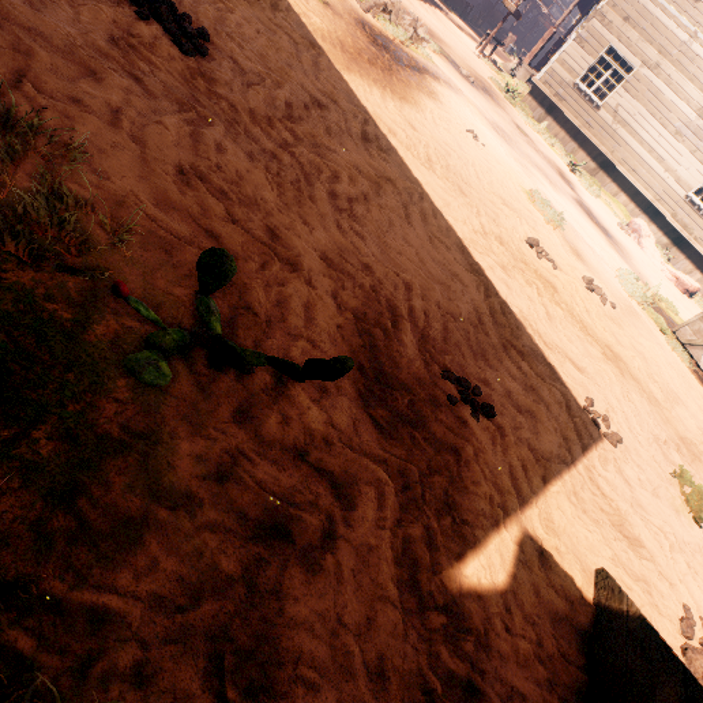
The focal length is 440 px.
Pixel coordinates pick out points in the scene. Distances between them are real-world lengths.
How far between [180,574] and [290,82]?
5.13 meters

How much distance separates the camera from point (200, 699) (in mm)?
1226

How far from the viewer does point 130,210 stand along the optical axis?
208cm

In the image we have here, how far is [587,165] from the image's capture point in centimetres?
1713

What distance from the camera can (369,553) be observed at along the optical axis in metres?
1.81

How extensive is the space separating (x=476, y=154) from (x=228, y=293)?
7.37m

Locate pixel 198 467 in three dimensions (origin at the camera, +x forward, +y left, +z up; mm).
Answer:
(1574, 546, -415)

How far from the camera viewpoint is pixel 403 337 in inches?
122

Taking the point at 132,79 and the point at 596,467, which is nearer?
the point at 132,79

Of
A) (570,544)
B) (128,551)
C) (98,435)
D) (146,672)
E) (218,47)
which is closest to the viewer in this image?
(146,672)

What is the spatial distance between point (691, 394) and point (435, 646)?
738cm

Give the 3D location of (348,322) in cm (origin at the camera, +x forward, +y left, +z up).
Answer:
(269, 2, 18)

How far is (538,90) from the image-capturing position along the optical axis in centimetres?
1750

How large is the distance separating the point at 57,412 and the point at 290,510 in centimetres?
86

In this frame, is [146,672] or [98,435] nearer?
[146,672]

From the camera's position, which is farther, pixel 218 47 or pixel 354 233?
pixel 218 47

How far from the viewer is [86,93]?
2.38m

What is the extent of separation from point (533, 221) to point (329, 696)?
7770mm

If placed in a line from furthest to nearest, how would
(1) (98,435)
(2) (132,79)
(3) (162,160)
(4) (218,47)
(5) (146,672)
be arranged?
(4) (218,47) → (2) (132,79) → (3) (162,160) → (1) (98,435) → (5) (146,672)

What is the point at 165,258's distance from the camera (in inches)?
81.3

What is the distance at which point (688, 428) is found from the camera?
5906 mm

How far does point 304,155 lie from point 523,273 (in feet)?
11.0

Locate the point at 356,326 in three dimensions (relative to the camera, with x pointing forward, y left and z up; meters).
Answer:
(2.73, -0.03, 0.16)
